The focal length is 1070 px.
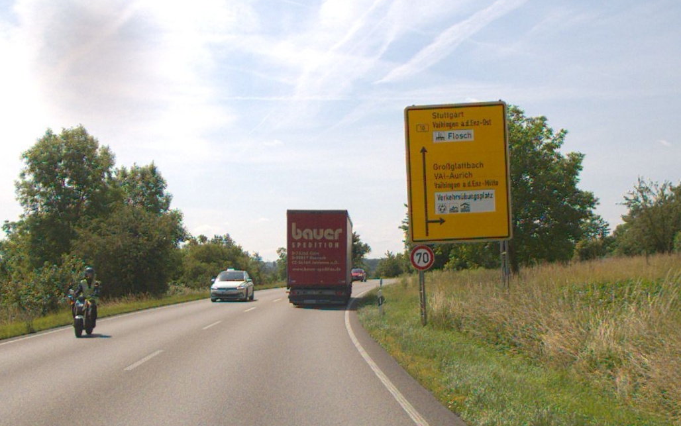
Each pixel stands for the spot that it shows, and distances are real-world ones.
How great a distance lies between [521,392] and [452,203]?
583 inches

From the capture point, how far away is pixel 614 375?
13.8m

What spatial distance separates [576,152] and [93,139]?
1226 inches

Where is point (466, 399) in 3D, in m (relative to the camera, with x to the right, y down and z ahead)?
(1.47, 2.08, 12.53)

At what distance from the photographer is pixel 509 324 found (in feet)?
67.0

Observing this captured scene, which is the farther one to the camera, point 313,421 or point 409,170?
point 409,170

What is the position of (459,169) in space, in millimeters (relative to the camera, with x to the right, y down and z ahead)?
(2941, -1001, 26754)

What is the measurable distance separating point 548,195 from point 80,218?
2878 centimetres

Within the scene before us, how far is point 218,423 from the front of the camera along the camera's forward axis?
10.6 metres

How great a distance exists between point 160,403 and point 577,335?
7.47 meters

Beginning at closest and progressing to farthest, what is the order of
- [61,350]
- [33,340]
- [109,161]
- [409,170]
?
[61,350], [33,340], [409,170], [109,161]

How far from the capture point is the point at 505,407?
439 inches

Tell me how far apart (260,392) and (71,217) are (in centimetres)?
5420

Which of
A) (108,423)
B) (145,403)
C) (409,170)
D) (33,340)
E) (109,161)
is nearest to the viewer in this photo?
(108,423)

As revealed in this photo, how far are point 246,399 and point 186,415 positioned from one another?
1606 millimetres

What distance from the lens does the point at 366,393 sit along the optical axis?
44.8 feet

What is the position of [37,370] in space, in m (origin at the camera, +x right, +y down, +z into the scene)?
(-4.66, 2.31, 16.15)

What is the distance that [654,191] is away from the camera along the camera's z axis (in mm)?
66597

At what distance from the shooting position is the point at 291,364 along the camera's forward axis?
57.7ft

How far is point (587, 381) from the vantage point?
13981 mm

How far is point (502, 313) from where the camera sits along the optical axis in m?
20.5

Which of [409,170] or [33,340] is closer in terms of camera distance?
[33,340]

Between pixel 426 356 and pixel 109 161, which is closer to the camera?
pixel 426 356
